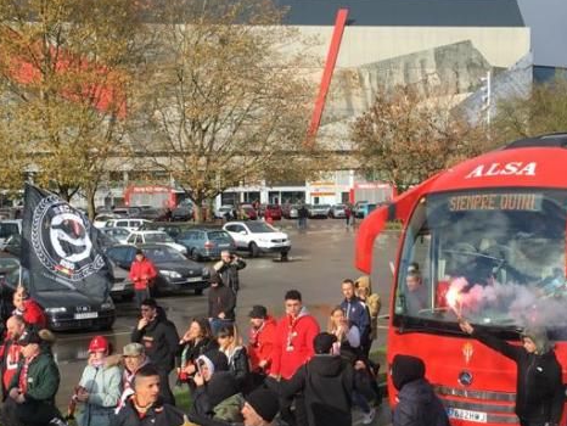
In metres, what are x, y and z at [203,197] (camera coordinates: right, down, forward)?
(-3.71, -0.68, 41.98)

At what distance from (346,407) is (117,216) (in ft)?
156

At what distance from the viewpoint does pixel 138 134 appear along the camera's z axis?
124 ft

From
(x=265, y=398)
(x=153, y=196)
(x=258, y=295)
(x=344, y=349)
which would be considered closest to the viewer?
(x=265, y=398)

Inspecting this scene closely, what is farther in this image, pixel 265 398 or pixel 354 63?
pixel 354 63

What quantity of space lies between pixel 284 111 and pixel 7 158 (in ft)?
44.0

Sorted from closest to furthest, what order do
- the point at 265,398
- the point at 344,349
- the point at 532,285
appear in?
1. the point at 265,398
2. the point at 532,285
3. the point at 344,349

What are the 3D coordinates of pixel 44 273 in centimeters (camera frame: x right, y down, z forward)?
(-336, 87, 1268)

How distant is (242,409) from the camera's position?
5.95 m

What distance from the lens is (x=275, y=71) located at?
126 ft

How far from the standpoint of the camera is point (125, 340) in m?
18.9

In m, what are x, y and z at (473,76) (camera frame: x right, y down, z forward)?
(12.90, -9.24, 59.35)

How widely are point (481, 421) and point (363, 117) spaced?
2204cm

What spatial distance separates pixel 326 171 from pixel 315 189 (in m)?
36.8

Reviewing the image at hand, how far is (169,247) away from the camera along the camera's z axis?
96.7ft

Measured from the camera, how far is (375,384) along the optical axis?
1159 centimetres

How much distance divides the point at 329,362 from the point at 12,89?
2567 cm

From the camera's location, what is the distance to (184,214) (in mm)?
60637

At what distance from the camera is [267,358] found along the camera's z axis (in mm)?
9722

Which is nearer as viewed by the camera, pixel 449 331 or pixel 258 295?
pixel 449 331

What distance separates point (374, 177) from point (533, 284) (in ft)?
89.0

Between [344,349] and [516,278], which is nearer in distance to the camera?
[516,278]

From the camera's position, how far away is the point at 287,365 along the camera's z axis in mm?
9422
